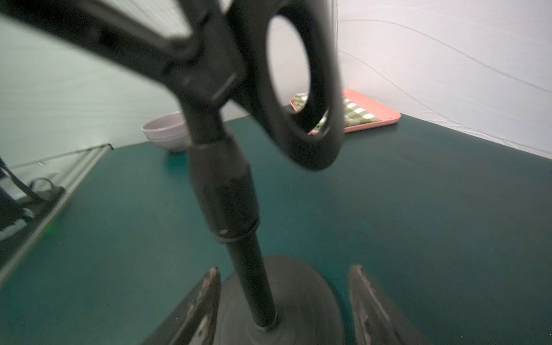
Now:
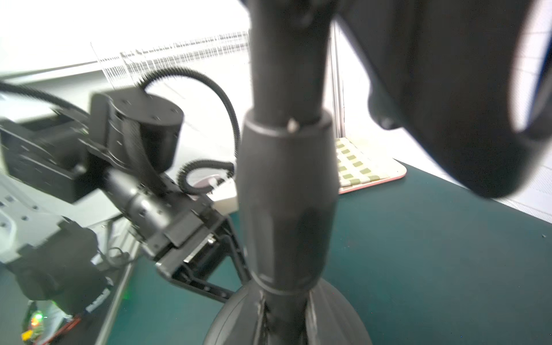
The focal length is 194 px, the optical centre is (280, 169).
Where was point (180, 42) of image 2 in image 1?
out of view
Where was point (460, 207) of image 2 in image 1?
[458, 148]
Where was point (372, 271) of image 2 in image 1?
[358, 204]
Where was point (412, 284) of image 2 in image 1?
[404, 215]
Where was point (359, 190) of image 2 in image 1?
[349, 133]
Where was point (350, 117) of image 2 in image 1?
[342, 66]
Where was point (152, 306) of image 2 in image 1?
[81, 239]
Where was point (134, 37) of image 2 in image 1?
out of view
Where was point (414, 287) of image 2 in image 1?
[407, 217]
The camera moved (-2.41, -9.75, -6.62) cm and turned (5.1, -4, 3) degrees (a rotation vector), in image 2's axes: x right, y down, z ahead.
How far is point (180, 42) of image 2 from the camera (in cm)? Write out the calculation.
Match in image 1: out of view, so can't triangulate
Depth by eye ≈ 54.2 cm
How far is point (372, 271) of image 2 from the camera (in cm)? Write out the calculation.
Match in image 1: (358, 204)
Lens distortion: small, but non-square pixels can throw off triangulation
Depth by eye ≈ 32.3 cm
